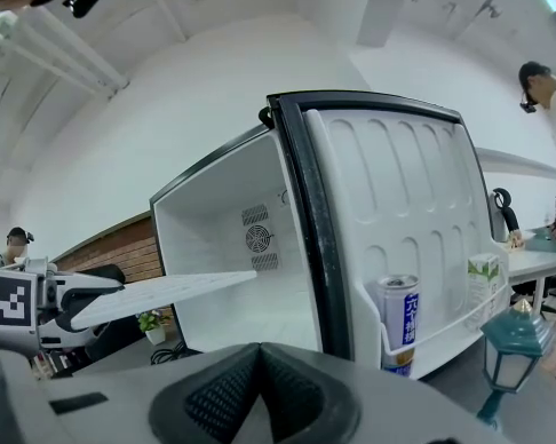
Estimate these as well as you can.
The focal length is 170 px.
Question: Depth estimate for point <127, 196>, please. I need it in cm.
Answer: Its depth is about 92.2 cm.

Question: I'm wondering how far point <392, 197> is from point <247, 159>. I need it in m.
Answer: 0.241 m or so.

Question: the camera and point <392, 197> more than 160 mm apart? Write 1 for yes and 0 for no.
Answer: 1

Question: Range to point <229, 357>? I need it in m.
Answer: I'd say 0.069 m.

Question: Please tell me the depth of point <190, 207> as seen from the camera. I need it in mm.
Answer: Roughly 463 mm.

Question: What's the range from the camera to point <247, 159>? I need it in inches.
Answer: 12.3 in, roughly.

